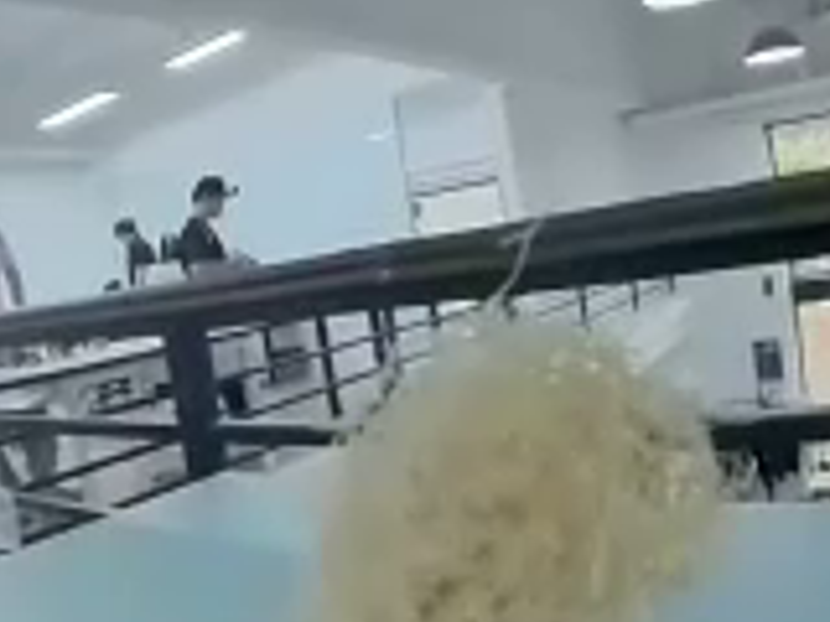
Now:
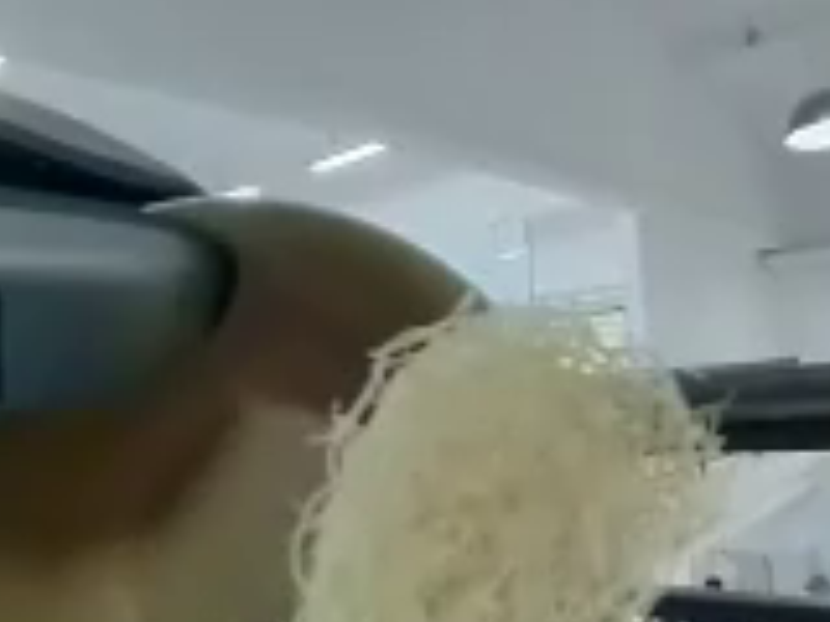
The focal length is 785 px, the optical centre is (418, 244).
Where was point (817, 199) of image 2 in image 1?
[675, 57]
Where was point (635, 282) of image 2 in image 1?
[504, 155]
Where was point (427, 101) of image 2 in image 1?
out of view
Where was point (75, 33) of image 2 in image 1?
out of view
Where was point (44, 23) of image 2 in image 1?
out of view
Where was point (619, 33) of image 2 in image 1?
out of view
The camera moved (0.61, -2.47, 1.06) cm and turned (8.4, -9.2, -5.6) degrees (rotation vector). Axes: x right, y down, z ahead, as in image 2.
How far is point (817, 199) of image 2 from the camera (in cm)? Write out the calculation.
Match in image 1: (675, 57)
Lens distortion: too large to triangulate
Depth ≈ 653.9 cm
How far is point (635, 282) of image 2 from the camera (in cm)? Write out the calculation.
Match in image 1: (504, 155)
Lens distortion: small
Corrected for the turn = (504, 155) rotated by (-8.4, 9.2, 5.6) degrees = (637, 285)
Parallax in y = 285 − 282 = 3 px, too small to triangulate
Depth ≈ 583.5 cm
